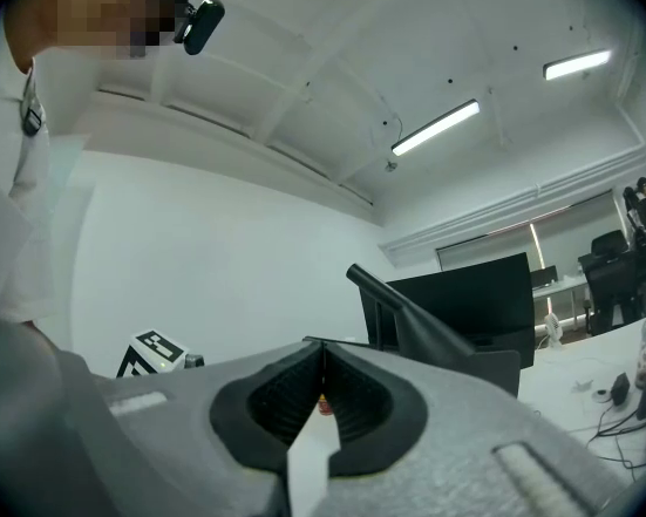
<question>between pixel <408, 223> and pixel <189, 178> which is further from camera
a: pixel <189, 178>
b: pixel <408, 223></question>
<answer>b</answer>
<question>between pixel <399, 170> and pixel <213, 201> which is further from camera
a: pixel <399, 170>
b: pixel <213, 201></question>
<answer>a</answer>
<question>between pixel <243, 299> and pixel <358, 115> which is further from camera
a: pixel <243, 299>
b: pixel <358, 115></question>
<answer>b</answer>
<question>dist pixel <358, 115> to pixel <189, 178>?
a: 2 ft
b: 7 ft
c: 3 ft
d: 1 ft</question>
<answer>b</answer>
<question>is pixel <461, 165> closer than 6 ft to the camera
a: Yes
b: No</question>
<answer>b</answer>
